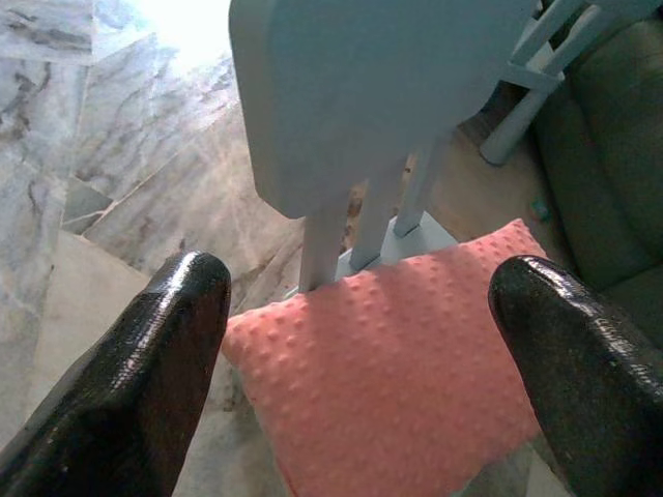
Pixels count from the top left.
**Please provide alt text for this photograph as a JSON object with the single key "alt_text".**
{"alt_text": "A pink, bumpy-textured fabric item lies on a pale chair, viewed from above between two dark gripper fingers."}

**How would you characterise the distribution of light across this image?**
Uneven, with a bright upper-left area

**delta depth the point at (220, 81) vs the point at (403, 383)?**
about 26 inches

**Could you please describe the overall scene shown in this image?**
The photograph looks down at a pale chair with a slatted back, on which a pink fabric item with a raised-dot texture is resting. Two dark, shiny gripper fingers extend into the view from the lower corners. The surrounding floor has a marbled, tiled appearance, and a dark green upholstered object stands on the right.

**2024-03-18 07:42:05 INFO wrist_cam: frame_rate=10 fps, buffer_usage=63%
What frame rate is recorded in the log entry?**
The recorded frame rate is 10 fps.

